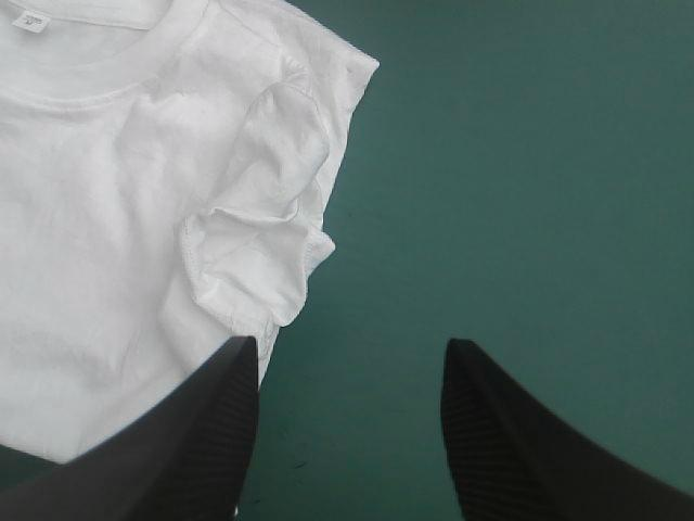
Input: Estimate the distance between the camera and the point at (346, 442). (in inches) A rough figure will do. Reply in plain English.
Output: The distance between the lens and the point at (346, 442) is 13 inches.
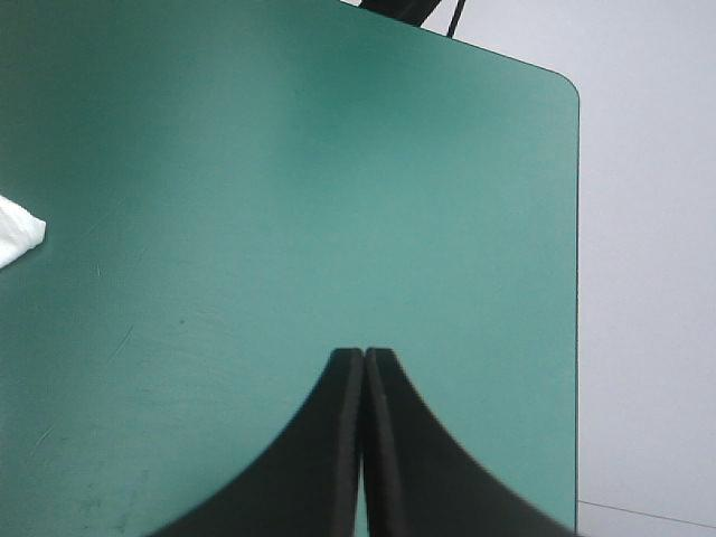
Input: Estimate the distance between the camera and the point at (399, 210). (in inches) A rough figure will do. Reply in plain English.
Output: The distance between the lens and the point at (399, 210) is 20 inches.
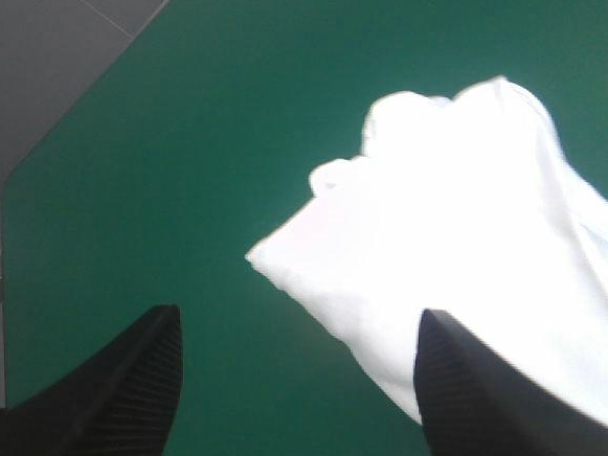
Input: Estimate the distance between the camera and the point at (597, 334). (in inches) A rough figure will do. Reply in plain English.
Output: The distance between the lens and the point at (597, 334) is 9 inches.
